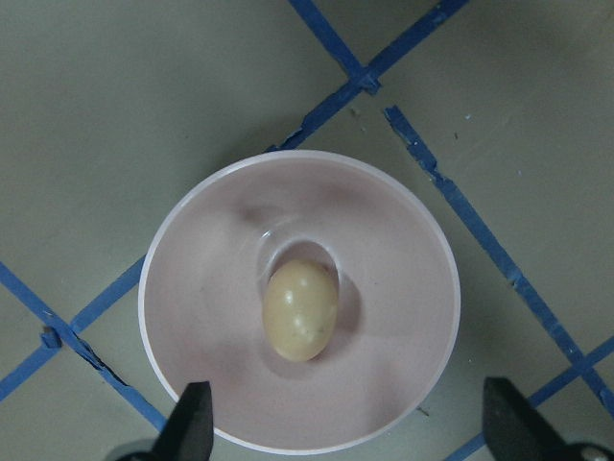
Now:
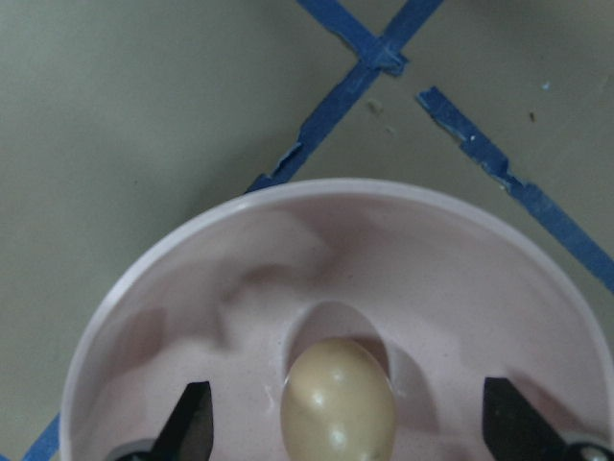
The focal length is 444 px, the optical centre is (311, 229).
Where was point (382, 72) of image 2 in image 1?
[363, 90]
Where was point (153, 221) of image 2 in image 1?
[194, 165]
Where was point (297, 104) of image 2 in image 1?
[304, 102]
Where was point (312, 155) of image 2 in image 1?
[308, 137]
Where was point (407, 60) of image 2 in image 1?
[380, 85]
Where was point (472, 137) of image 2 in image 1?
[415, 143]
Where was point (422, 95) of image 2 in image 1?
[387, 110]
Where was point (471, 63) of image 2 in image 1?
[422, 94]
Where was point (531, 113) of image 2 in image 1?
[455, 133]
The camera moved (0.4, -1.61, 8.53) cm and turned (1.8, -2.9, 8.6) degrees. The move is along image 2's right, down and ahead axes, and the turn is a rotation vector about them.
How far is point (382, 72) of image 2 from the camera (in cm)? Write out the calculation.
Match in image 1: (363, 90)
Lens distortion: small
Without the rotation = (363, 90) rotated by (-1.8, 2.9, -8.6) degrees = (365, 96)
Disparity in y = 96 - 72 = 24 px
Pixels from centre = 96 - 229 = -133 px
Depth = (focal length * move down - pixels from centre * move ahead) / disparity = (444 * (-1.61) - (-133) * 8.53) / 24 = (-714.84 - (-1134.49)) / 24 = 419.65 / 24 = 17.5 cm
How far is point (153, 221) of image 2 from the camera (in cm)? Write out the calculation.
Match in image 1: (194, 165)
Lens distortion: small
Without the rotation = (194, 165) rotated by (-1.8, 2.9, -8.6) degrees = (211, 196)
Disparity in x = 211 - 153 = 58 px
Pixels from centre = 211 - 311 = -100 px
Depth = (focal length * move right - pixels from centre * move ahead) / disparity = (444 * 0.4 - (-100) * 8.53) / 58 = (177.6 - (-853)) / 58 = 1030.6 / 58 = 17.8 cm
